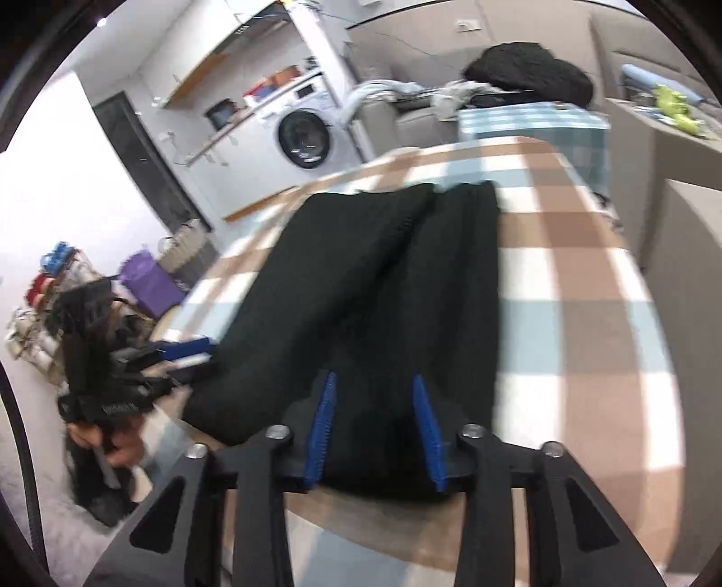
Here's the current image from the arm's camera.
* **Euclidean the surface at 512,268–the surface at 534,234:** 58 mm
* **Euclidean the surface at 494,152–the surface at 538,125:** 637 mm
* **Euclidean the surface at 449,457–the surface at 436,366:** 104 mm
* **camera depth of the surface at 436,366:** 172 mm
* **depth of the surface at 449,457:** 70 mm
* **the surface at 512,268-to-surface at 414,132 depth gap:** 1190 mm
